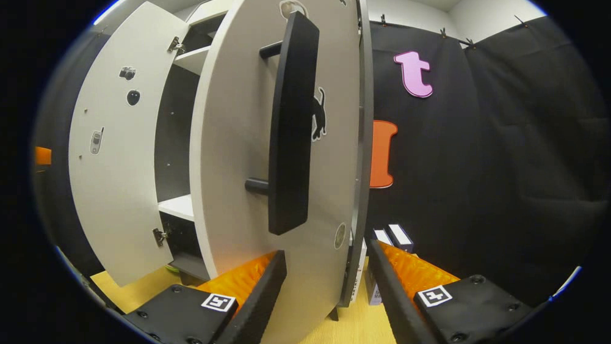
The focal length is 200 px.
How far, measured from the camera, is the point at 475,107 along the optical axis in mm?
647

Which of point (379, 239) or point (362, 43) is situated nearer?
point (362, 43)

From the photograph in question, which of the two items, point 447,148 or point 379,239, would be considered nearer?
point 379,239

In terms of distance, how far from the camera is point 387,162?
0.791 metres

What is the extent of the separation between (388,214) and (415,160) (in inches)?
11.97

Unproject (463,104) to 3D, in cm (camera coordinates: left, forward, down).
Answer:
(-77.2, 66.9, -37.2)

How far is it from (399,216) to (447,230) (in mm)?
296

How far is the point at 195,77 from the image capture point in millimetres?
503

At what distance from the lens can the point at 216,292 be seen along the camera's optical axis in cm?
7.8

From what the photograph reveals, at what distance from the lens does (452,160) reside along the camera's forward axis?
0.715 m

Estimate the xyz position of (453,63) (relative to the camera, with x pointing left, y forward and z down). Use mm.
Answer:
(-773, 651, -655)

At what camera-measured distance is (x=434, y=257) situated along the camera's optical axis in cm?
75.8

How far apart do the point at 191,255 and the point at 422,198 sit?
3.144 ft

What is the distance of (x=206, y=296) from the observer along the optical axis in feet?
0.219

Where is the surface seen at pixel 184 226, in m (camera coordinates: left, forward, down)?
(0.406, 0.533, 0.208)

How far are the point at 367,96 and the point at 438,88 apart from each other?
736 mm

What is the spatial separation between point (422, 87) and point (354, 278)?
91.4cm

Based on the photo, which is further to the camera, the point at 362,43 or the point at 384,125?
the point at 384,125

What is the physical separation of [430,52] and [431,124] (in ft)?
1.575

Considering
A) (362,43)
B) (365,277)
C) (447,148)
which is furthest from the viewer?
(447,148)

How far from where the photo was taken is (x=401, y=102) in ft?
2.460

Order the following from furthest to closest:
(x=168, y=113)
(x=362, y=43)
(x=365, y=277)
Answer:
(x=365, y=277), (x=168, y=113), (x=362, y=43)

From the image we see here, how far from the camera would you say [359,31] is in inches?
11.19
